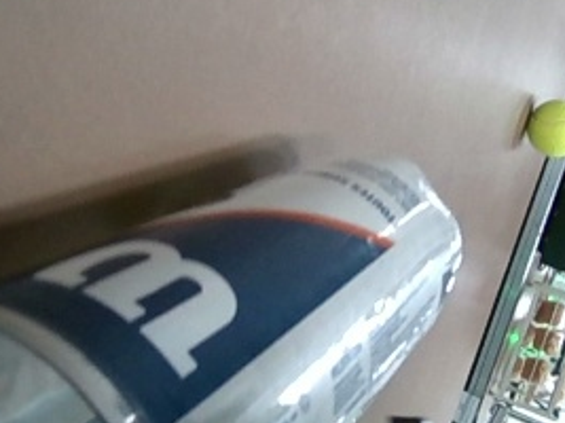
1. Depth of the point at (x=45, y=56) from the viewer in cm? A rough figure will do. Spell it out.
seventeen centimetres
2. Between the point at (x=119, y=271) and the point at (x=128, y=193), which is further from where the shot was taken?
the point at (x=128, y=193)
3. The point at (x=468, y=28) nearer to the lens than the point at (x=274, y=64)?
no
4. For this image, determine the depth of the point at (x=172, y=136). I need it in cm. A rough figure will do. Spell it out.
twenty-three centimetres
5. From the camera, how far is the point at (x=301, y=47) in cm? A rough figure will do. Spell it out.
twenty-nine centimetres
6. Next, the distance between the point at (x=128, y=193) and the point at (x=274, y=64). I need it in cm. A rough figure will do. Spell it out.
eight centimetres
7. Find the distance between the point at (x=45, y=56) and the point at (x=468, y=28). I need it in cm. A rough figure will do. Spell it out.
thirty-nine centimetres
